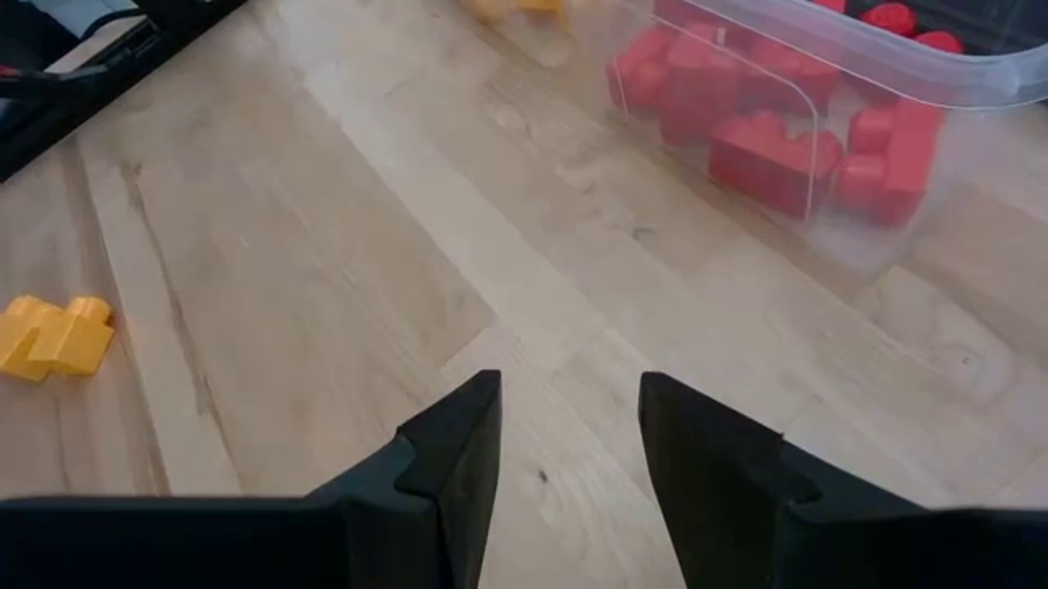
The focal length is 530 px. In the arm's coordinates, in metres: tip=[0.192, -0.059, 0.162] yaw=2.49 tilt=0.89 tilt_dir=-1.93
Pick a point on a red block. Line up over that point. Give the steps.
Red block: pixel (762, 162)
Where the gripper would land: (668, 494)
Gap right in the picture ≈ 0.070 m
Gap up in the picture ≈ 0.155 m
Picture right, in the arm's axes = (cos(yaw), sin(yaw)) = (cos(2.49), sin(2.49)) = (-0.795, 0.606)
Picture up, in the arm's axes = (-sin(yaw), cos(yaw)) = (-0.606, -0.795)
Move = gap right · picture right + gap up · picture up = 0.070 · (-0.795, 0.606) + 0.155 · (-0.606, -0.795) = (-0.150, -0.081) m
Target = tip + move = (0.192, -0.059) + (-0.150, -0.081) = (0.042, -0.140) m
Distance to move = √((-0.150)² + (-0.081)²) = 0.170 m
Lined up already (within 0.02 m)? 0.170 ≥ 0.02, so no
